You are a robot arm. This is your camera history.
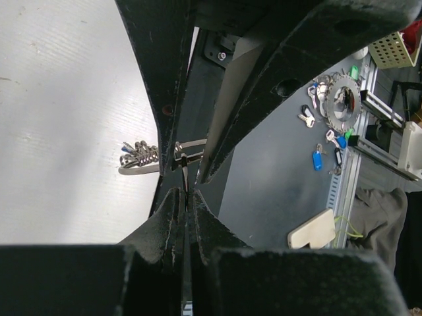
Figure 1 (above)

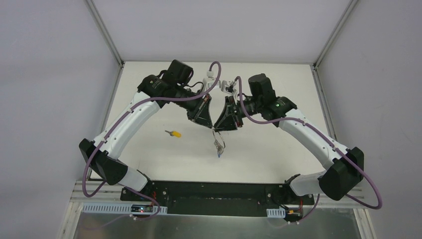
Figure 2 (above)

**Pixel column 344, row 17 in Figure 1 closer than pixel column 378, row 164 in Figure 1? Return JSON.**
{"value": true}

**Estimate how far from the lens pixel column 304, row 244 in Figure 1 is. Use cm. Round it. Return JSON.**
{"value_cm": 66}

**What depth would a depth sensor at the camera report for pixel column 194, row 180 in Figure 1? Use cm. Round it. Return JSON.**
{"value_cm": 48}

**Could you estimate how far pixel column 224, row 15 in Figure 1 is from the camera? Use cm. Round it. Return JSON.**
{"value_cm": 11}

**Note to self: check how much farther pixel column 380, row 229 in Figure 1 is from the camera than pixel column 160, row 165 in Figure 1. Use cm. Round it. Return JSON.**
{"value_cm": 75}

